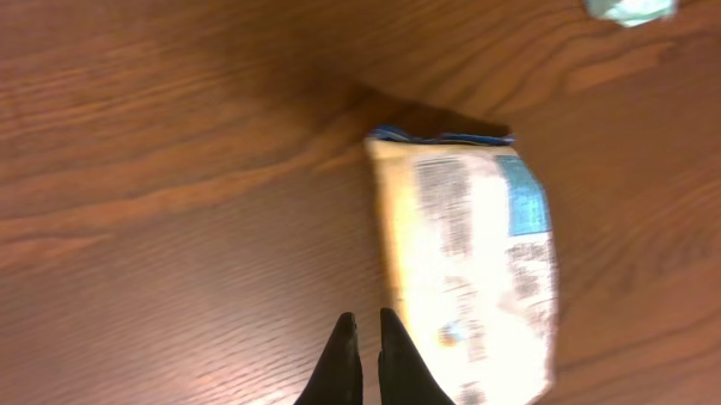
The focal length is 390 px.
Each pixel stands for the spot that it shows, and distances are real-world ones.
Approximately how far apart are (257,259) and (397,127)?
14.3 cm

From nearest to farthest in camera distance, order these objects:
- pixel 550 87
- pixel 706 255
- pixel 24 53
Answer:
1. pixel 24 53
2. pixel 550 87
3. pixel 706 255

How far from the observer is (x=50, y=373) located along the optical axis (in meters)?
0.245

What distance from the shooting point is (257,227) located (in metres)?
0.274

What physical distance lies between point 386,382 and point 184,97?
260 mm

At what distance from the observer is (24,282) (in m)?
0.243

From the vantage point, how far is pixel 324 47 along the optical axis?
11.29 inches

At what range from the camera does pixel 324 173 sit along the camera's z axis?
28.5cm

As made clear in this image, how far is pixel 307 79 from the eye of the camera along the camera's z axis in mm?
284

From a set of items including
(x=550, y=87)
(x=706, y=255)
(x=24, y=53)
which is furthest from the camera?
(x=706, y=255)

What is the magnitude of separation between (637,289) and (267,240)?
1.072 feet

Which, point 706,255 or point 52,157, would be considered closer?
point 52,157

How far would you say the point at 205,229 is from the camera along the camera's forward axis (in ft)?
0.873

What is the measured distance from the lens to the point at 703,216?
0.363 metres

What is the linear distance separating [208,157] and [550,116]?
0.905 ft

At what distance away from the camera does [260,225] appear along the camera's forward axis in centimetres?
27.4

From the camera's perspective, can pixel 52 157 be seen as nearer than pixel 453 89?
Yes

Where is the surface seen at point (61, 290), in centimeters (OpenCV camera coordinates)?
(-19.3, 5.7, 24.7)

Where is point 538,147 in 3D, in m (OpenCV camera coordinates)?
(0.149, -0.046, 0.325)

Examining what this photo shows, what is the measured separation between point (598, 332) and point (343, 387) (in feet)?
1.168

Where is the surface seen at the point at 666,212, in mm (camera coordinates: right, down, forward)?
(280, 9, 354)

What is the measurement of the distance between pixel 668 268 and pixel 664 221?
4.3 cm

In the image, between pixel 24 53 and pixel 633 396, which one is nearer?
pixel 24 53
